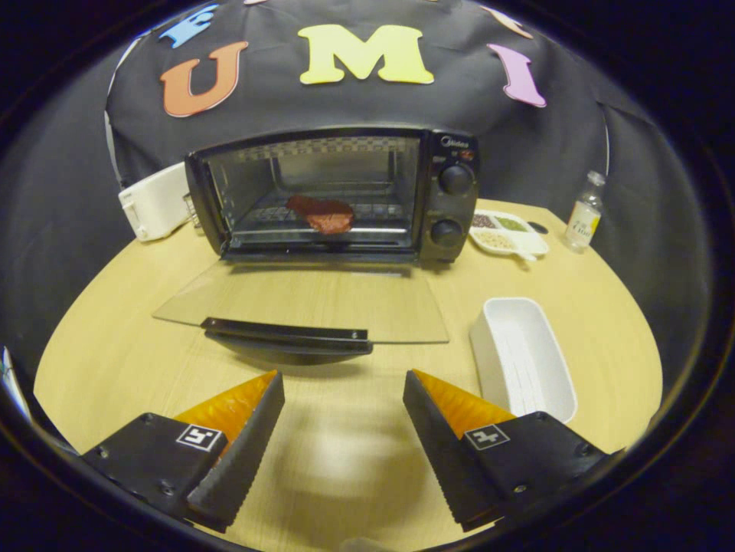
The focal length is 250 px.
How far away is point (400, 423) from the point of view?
155 mm

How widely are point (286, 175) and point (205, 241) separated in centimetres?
23.2

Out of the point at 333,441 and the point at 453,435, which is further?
the point at 333,441

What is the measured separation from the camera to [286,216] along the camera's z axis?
35.3cm

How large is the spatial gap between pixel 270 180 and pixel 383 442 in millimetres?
494

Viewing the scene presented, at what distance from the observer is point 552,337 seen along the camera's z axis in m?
0.169

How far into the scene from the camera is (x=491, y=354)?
174 mm

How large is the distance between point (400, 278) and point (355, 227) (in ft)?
0.312

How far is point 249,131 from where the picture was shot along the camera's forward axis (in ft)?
1.683

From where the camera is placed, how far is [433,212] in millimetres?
263

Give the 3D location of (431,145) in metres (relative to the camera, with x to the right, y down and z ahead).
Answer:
(0.067, -0.149, 0.207)

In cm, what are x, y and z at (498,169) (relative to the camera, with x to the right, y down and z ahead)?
(39.8, -36.3, 59.3)

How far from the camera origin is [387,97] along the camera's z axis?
1.561 ft

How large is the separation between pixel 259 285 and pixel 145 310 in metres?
0.192

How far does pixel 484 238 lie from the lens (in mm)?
372

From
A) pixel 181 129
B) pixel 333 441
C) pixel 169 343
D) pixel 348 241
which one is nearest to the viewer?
pixel 333 441

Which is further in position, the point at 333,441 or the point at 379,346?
the point at 379,346

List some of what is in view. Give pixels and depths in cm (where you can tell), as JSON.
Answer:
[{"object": "wooden table", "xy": [140, 361]}, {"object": "open toaster oven", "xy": [438, 199], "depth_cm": 25.0}]
